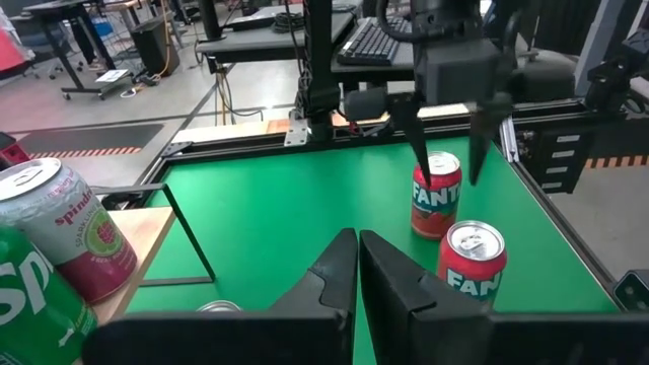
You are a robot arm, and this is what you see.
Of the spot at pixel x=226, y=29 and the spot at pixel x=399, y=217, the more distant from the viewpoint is the spot at pixel x=226, y=29.
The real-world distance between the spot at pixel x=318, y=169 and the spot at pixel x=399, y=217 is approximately 20.9 cm.
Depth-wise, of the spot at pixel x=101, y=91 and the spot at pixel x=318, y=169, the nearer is the spot at pixel x=318, y=169.
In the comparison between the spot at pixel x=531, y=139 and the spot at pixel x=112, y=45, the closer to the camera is the spot at pixel x=531, y=139.
